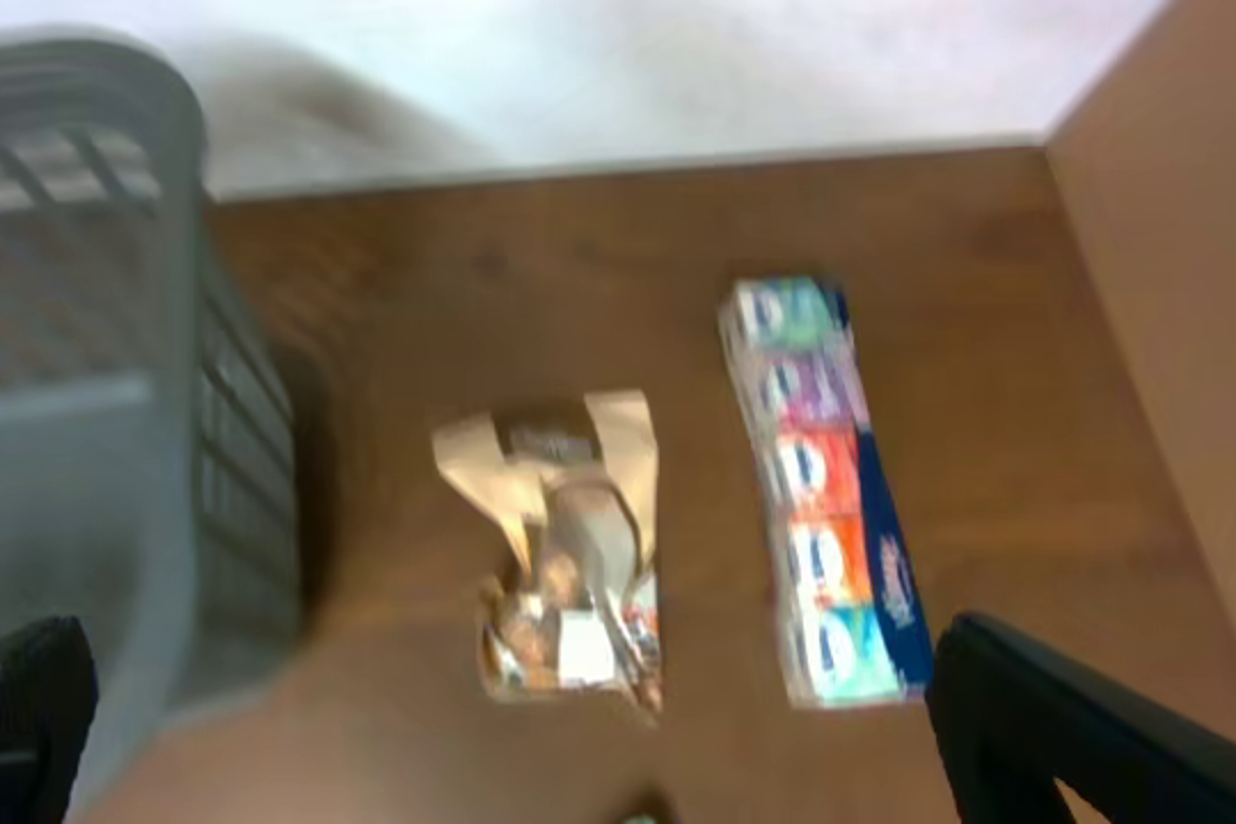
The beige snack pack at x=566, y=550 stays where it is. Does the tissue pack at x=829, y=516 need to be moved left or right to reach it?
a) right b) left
b
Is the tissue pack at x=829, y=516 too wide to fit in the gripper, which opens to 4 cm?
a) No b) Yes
b
